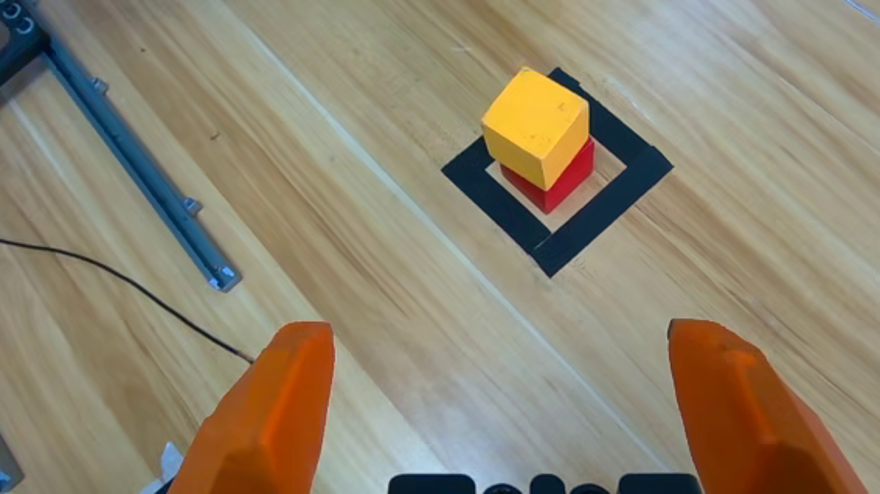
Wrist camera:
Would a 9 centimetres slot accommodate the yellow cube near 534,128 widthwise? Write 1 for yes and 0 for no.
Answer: 1
